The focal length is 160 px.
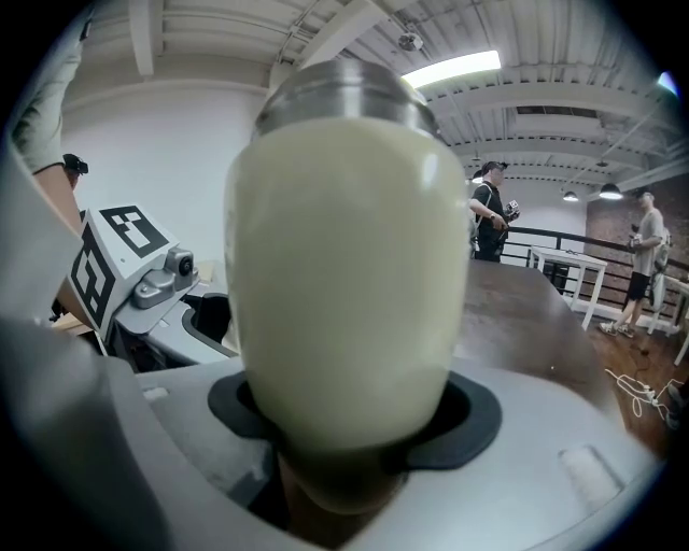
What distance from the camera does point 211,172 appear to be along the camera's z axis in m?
1.09

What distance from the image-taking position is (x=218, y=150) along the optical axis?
3.463ft

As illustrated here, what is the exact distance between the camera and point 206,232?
1.19 m

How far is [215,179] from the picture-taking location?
1.13 meters

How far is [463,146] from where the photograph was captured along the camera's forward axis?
2769 mm

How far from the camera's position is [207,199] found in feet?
3.71

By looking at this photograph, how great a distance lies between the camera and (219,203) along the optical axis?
121.2 cm

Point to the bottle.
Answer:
[350, 270]

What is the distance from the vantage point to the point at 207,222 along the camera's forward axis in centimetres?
117.7
